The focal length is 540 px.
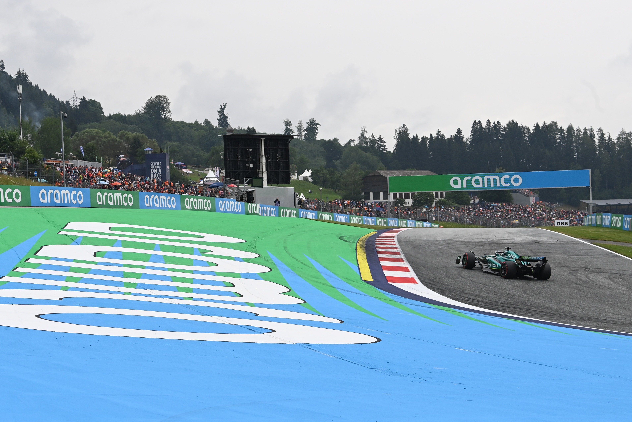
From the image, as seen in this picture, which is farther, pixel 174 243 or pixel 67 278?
pixel 174 243

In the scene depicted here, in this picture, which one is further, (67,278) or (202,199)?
(202,199)

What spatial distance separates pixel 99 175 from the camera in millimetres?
45338

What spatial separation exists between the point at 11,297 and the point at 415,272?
10923 millimetres

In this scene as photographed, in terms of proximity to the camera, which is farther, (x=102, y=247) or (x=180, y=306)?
(x=102, y=247)

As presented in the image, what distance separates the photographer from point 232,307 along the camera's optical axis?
363 inches

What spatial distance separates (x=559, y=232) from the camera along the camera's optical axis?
31.9 m

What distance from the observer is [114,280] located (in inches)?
430

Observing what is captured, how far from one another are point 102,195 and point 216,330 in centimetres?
2185

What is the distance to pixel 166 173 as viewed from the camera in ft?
214

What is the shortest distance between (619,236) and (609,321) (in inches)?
1077

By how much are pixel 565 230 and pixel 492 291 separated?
26.5 m

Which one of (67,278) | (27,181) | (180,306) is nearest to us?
(180,306)

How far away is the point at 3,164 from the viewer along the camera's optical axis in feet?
131

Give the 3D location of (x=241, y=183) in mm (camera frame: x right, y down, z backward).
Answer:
(-6076, -2265, -44139)

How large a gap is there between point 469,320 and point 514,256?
6.91m

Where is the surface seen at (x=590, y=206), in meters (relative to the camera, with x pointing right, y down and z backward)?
(26.68, -0.48, -52.78)

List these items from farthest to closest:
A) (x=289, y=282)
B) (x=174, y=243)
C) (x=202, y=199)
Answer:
(x=202, y=199) > (x=174, y=243) > (x=289, y=282)

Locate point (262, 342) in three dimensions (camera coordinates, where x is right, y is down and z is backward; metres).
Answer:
(-0.67, 1.63, -6.78)

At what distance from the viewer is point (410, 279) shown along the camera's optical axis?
1496 cm

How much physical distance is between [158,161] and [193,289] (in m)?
58.1

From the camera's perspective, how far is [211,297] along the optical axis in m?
10.0

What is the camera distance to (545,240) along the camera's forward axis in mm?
26468
